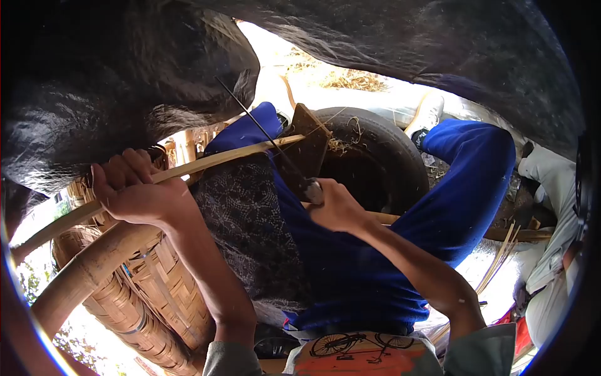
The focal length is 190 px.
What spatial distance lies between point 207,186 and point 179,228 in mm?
191

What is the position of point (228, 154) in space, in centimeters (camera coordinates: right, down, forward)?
(-10.1, -3.7, 26.9)

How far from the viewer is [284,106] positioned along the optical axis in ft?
3.003

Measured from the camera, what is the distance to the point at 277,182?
421mm

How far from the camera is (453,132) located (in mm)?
382

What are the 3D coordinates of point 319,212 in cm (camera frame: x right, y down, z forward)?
(3.7, 5.3, 30.7)

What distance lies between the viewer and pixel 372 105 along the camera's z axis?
70.1cm

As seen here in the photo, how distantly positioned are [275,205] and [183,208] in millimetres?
180

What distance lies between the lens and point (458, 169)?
0.919 ft

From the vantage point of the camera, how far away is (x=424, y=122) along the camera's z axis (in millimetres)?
582

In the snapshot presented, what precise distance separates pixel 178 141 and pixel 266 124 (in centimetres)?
84.6

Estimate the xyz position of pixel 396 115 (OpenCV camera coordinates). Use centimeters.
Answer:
(41.4, -27.0, 68.9)

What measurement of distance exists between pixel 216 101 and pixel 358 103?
54.5 cm

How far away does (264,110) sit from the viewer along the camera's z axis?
1.908 feet

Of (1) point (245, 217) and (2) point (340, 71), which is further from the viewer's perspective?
(2) point (340, 71)

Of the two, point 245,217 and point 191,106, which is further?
point 191,106

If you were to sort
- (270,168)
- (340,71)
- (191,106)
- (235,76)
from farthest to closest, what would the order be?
(340,71), (235,76), (191,106), (270,168)

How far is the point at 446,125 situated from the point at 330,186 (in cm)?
48.9

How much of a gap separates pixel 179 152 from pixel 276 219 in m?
1.125

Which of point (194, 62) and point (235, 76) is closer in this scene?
point (194, 62)

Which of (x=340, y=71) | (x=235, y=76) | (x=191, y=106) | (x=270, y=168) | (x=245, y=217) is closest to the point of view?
(x=245, y=217)

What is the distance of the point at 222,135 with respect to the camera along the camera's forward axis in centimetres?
44.5

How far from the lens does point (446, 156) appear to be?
0.400m
